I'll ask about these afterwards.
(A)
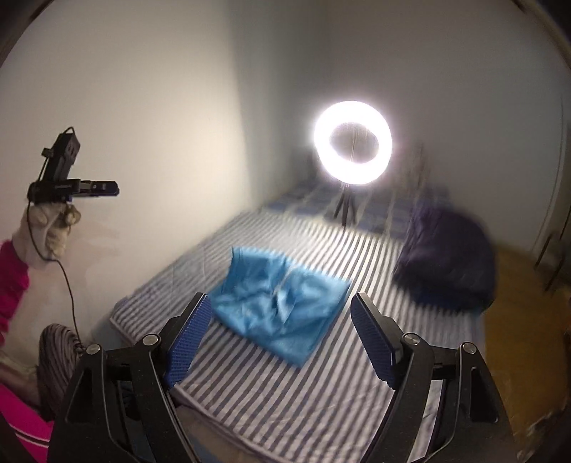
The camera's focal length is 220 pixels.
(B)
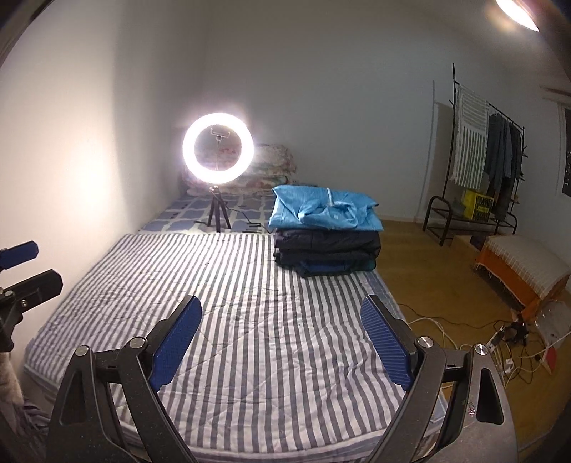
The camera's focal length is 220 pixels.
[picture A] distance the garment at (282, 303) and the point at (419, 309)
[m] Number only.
0.339
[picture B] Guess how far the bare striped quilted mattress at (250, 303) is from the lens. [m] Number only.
0.521
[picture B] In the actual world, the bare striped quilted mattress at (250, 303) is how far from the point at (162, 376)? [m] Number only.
0.468
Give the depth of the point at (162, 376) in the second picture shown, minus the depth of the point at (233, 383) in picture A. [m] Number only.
-0.275
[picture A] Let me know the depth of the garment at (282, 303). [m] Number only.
0.480
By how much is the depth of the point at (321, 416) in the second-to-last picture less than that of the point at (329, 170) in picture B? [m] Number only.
1.593
